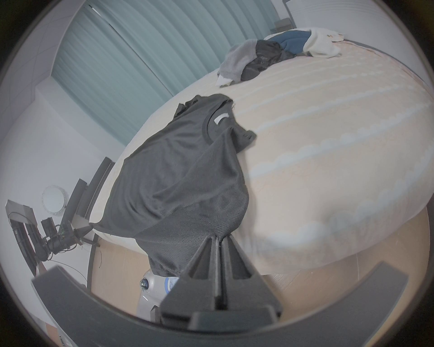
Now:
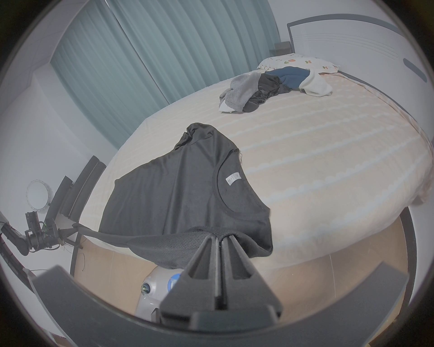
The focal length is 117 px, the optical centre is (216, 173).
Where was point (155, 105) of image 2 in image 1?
[160, 100]
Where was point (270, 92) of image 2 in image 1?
[271, 59]
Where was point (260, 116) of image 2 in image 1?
[261, 80]
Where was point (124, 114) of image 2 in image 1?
[131, 112]
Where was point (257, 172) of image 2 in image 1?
[258, 131]
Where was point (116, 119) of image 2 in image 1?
[123, 119]
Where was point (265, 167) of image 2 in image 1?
[268, 125]
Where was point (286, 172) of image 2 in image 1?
[299, 126]
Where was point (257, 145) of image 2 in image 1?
[257, 105]
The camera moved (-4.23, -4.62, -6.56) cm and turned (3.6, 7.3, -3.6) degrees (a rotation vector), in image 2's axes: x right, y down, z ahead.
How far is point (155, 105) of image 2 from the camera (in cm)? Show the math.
Match in image 1: (160, 100)
Lens distortion: too large to triangulate
Estimated depth ≈ 151.1 cm
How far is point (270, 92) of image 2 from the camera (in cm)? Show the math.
Match in image 1: (271, 59)
Lens distortion: too large to triangulate
Estimated depth ≈ 42.8 cm
